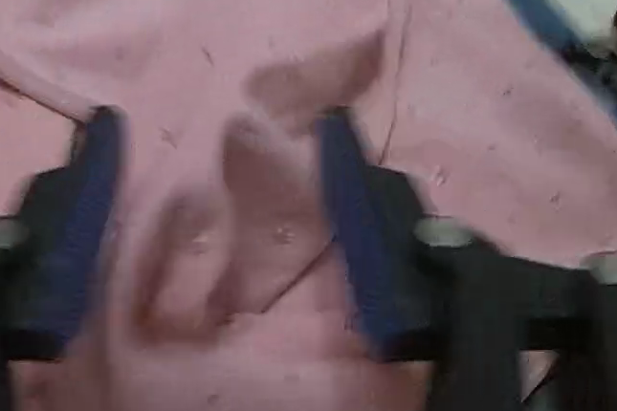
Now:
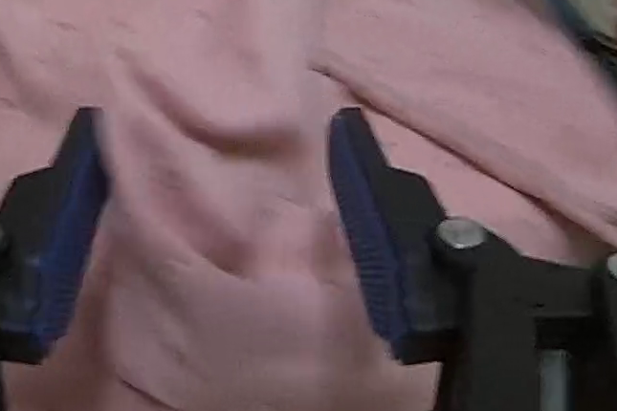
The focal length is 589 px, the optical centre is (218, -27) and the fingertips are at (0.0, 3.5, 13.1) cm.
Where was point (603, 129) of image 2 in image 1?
[596, 156]
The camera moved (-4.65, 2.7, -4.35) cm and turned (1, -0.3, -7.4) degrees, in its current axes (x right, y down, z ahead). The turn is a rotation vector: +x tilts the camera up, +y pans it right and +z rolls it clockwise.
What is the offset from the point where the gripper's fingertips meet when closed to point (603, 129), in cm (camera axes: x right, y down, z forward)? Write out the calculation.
Match in image 1: (596, 156)
Lens distortion: too large to triangulate
Depth ≈ 21.4 cm
Right of the camera ≈ 17.1 cm
Down from the camera ≈ 6.9 cm
Offset = (right, down, depth) − fingertips = (17.1, 6.9, 21.4) − (0.0, 3.5, 13.1) = (17.1, 3.4, 8.3) cm
Between the fingers? no
